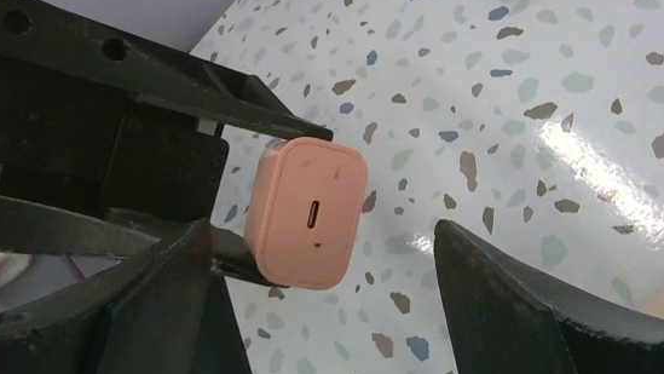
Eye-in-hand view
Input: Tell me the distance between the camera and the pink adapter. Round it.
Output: 14 cm
